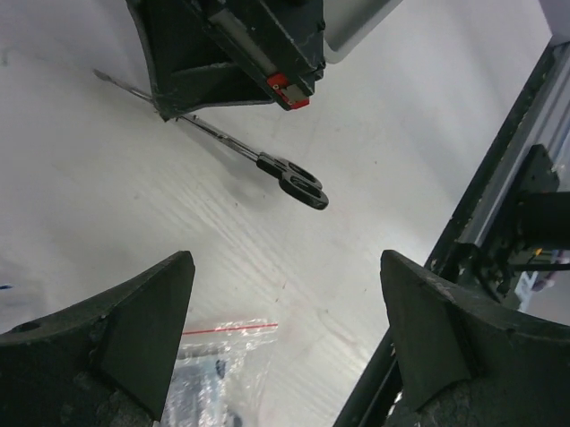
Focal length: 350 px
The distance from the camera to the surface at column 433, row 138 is 33 centimetres.
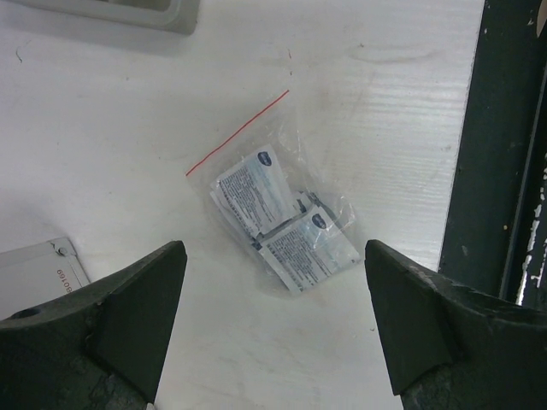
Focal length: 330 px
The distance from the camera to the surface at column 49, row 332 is 6 centimetres.
